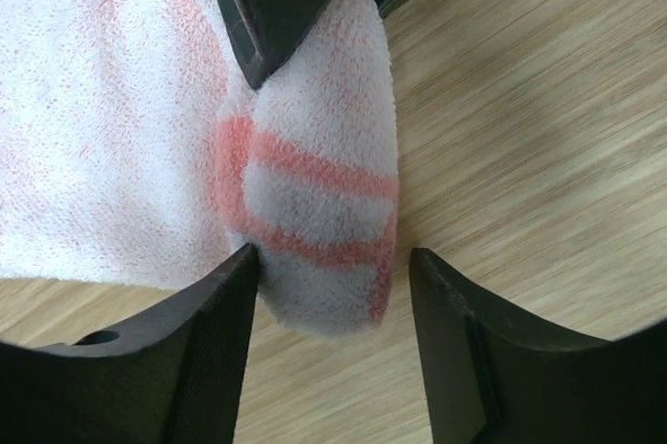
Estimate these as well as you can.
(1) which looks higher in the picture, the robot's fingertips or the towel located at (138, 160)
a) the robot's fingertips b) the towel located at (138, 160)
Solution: b
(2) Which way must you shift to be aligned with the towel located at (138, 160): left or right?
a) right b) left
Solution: b
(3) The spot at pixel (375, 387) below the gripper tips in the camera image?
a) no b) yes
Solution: b
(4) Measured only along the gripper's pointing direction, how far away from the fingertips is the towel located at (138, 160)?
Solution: 30 millimeters
